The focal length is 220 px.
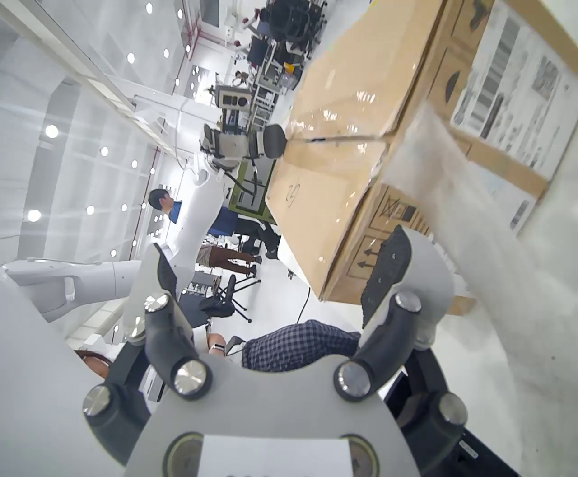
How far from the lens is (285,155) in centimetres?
37.8

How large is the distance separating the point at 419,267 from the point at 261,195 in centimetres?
209.1

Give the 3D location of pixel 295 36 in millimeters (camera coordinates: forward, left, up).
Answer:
(3495, -240, 3309)

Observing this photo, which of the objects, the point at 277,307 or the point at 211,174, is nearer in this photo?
the point at 211,174

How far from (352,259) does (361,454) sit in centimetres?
11.7

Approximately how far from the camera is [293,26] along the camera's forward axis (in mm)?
3437

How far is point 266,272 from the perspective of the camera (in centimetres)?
290.6

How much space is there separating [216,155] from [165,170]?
7038mm

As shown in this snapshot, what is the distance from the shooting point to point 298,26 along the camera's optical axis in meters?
3.446

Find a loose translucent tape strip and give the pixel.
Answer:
(452, 181)

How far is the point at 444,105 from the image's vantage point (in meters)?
0.120

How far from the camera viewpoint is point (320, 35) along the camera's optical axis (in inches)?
143.57

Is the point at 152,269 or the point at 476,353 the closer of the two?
the point at 152,269

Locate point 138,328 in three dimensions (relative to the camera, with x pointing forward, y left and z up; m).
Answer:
(0.077, 0.052, -0.036)

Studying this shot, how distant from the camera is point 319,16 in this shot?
11.471 ft

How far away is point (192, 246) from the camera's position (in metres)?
0.560

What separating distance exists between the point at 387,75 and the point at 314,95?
0.165 metres

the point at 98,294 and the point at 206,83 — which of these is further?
the point at 206,83
